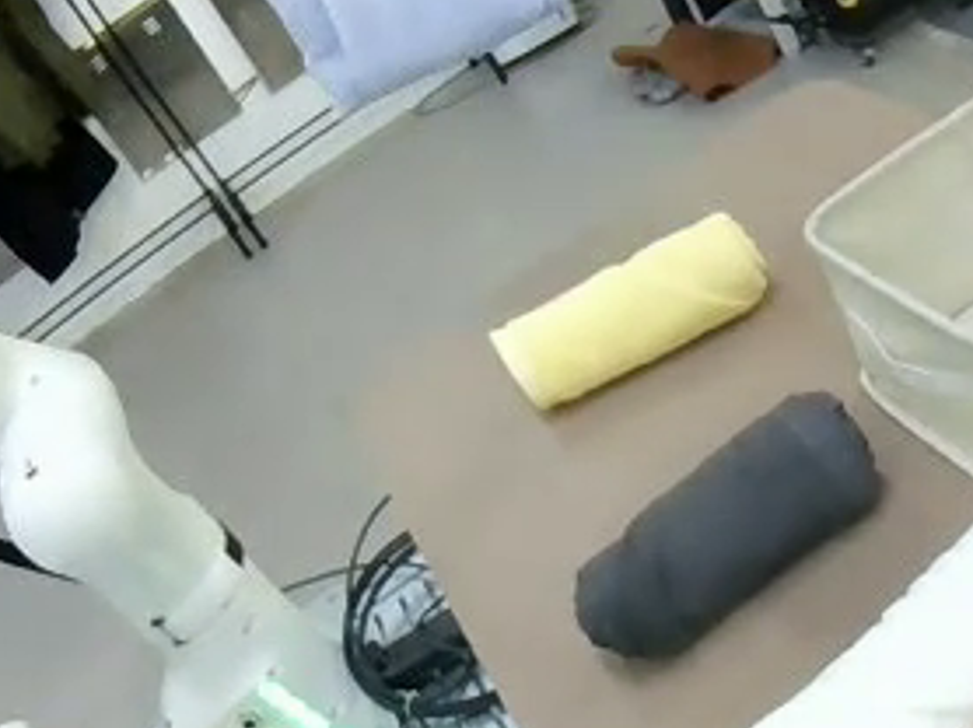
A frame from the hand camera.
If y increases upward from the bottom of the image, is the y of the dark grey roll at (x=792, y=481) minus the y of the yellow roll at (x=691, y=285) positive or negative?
Negative.

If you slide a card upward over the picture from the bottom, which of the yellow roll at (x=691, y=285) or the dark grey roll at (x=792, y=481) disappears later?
The yellow roll.

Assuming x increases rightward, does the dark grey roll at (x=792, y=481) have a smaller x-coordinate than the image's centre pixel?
No.

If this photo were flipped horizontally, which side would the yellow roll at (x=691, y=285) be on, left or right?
Left.

